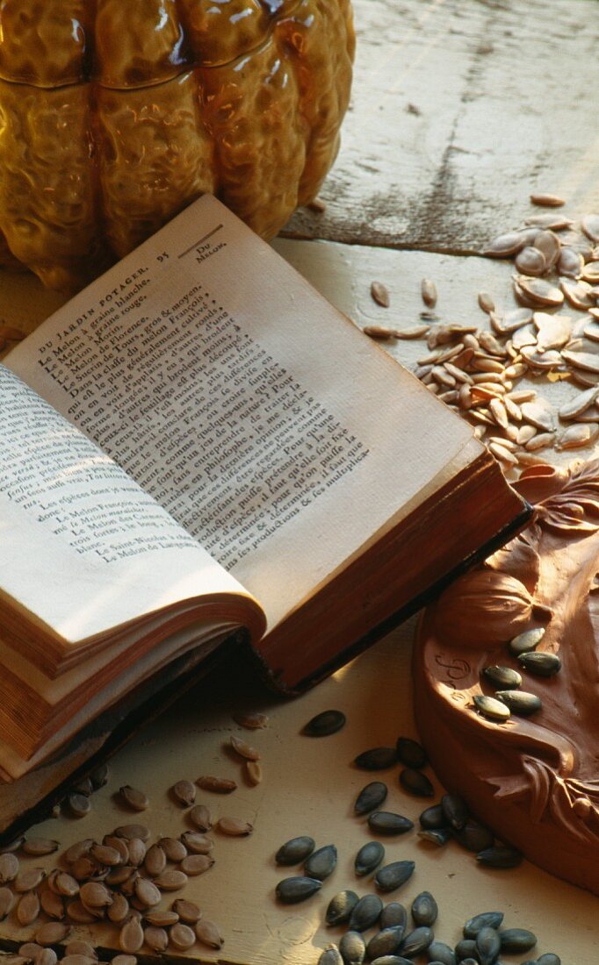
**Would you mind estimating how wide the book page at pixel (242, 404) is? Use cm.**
I'd say 10.3 cm.

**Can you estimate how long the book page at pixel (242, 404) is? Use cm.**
It's about 15.2 cm long.

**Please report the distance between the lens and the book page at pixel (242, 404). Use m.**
Approximately 0.693 m.

